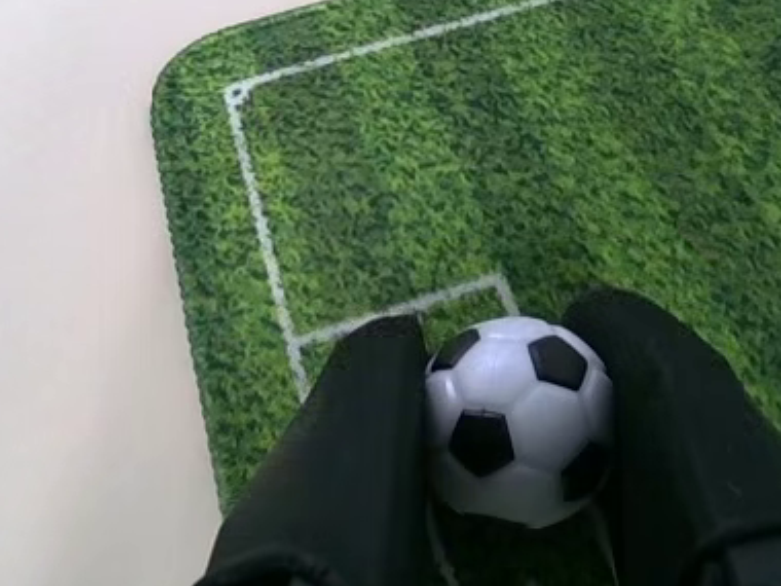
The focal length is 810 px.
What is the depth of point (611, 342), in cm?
8.3
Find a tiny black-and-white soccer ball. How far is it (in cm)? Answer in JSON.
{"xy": [514, 418], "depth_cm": 8.0}
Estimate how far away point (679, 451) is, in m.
0.066
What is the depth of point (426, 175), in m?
0.117
